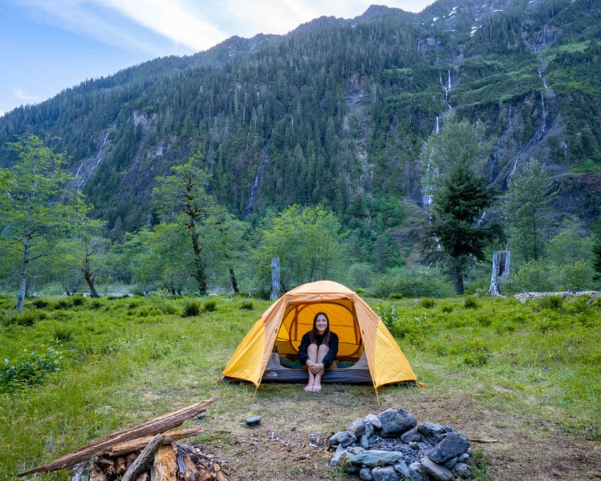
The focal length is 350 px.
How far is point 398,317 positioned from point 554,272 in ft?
51.2

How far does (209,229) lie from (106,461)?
21075mm

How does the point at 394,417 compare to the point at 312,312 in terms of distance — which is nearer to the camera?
the point at 394,417

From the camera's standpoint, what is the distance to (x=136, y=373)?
23.2ft

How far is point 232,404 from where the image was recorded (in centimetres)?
556

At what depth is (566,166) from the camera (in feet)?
200

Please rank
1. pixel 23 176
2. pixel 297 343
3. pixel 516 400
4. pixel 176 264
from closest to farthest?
1. pixel 516 400
2. pixel 297 343
3. pixel 23 176
4. pixel 176 264

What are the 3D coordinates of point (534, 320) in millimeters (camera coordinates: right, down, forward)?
(6800, 2330, 9863)

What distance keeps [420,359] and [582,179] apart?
6679 centimetres

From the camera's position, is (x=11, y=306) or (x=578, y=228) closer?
(x=11, y=306)

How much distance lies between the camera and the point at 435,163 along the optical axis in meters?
32.8

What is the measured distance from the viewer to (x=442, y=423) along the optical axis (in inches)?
182

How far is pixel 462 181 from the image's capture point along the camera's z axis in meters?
20.4

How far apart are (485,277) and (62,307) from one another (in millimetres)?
30236

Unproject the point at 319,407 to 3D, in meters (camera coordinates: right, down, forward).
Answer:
(0.31, 2.63, 5.44)

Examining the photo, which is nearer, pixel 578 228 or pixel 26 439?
pixel 26 439

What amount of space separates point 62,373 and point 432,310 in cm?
1079

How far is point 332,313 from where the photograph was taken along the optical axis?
27.7 feet

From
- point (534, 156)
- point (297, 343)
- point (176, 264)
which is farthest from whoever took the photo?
point (534, 156)

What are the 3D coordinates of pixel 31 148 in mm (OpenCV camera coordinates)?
(-14428, -4896, 19718)

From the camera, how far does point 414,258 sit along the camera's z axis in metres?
60.6

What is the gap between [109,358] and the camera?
7.94 metres

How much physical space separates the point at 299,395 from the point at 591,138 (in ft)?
269
